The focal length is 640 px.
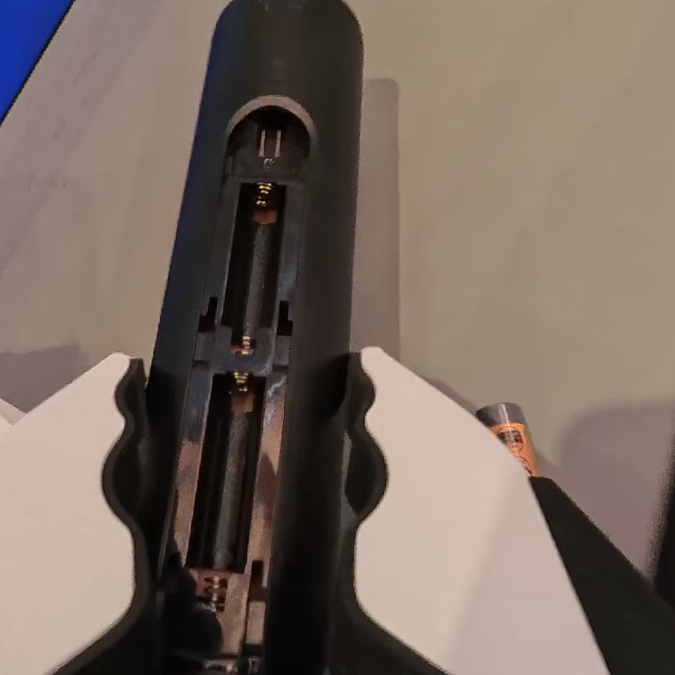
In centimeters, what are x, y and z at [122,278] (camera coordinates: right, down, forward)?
(-8.8, -2.2, 24.8)

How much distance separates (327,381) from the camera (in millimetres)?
132

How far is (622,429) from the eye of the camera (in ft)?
0.50

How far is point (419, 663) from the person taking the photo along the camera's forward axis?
66 mm

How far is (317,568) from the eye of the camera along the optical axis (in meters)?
0.12

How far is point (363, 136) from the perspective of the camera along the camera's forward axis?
0.730 feet

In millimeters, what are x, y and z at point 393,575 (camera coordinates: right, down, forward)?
(6, 30, 77)

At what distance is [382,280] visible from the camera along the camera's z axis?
0.20 metres

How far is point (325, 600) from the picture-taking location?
119 millimetres

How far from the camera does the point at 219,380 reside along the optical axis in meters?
0.13

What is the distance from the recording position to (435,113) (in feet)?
0.70
